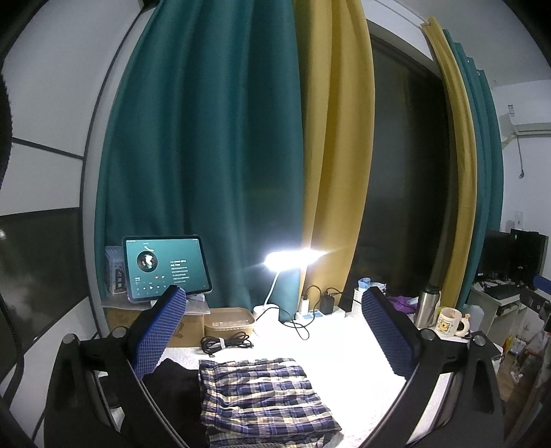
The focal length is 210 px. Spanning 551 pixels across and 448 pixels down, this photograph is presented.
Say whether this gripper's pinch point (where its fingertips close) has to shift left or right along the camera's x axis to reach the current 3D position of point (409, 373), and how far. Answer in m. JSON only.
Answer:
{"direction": "right", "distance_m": 0.050}

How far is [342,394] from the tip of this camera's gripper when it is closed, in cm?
42.0

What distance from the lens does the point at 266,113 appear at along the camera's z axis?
0.548 meters

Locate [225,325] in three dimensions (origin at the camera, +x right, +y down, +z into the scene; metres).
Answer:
(-0.142, 0.278, 0.550)

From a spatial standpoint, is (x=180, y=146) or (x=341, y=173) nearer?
(x=180, y=146)

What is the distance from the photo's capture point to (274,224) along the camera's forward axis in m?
0.597

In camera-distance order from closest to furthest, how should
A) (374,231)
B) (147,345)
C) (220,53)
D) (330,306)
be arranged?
(147,345) < (220,53) < (330,306) < (374,231)

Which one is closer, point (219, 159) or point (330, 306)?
point (219, 159)

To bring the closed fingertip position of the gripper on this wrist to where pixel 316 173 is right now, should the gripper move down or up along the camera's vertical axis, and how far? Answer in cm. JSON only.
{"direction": "up", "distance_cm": 19.2}

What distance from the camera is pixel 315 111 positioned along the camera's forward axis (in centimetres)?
55.0

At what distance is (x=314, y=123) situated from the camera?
21.88 inches

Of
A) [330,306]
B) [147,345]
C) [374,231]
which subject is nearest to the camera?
[147,345]

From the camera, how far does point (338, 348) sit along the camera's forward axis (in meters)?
0.538

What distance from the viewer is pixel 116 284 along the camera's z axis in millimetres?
439

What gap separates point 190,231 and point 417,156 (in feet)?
3.581

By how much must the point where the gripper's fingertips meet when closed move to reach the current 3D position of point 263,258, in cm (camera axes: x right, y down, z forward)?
(-3.5, 5.7, 49.9)

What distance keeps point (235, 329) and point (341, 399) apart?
1.135 feet

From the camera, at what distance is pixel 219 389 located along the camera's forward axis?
0.299m

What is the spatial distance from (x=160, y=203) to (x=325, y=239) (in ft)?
1.820

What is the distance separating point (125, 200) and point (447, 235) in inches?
55.19

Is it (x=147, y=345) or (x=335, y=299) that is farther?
(x=335, y=299)

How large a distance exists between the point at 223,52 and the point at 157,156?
15.83 inches

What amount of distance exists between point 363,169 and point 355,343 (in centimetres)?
57.0

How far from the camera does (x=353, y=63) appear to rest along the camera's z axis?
1.773 feet

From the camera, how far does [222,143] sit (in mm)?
553

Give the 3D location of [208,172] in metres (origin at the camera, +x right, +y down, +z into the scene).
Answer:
(-0.191, -0.161, 0.571)

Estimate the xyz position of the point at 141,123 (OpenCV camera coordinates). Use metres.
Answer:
(-0.418, -0.328, 0.500)
